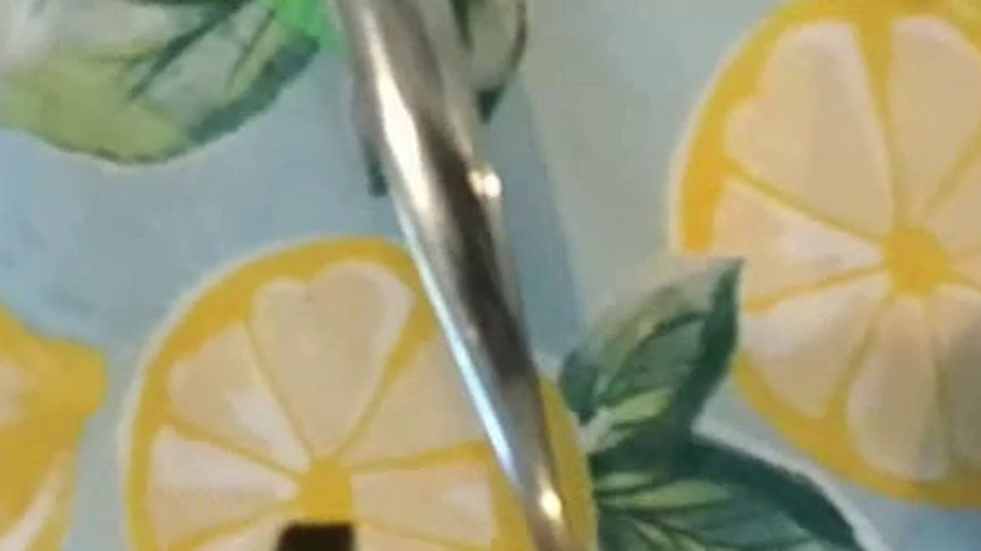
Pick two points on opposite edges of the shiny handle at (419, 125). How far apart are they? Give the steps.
Actual size ≈ 1.7 cm
Edge pixels: (366, 142), (475, 109)
Size in pixels = √((475 - 366)² + (142 - 109)²) = 114 px
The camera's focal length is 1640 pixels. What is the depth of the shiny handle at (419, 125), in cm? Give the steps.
Distance = focal length × actual size / size in pixels = 1640 × 1.7 / 114 = 24.5 cm
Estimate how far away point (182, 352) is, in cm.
25.3
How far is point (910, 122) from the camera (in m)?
0.24
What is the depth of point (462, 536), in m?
0.26
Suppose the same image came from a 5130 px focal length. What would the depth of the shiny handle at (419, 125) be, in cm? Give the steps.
Distance = focal length × actual size / size in pixels = 5130 × 1.7 / 114 = 76.5 cm
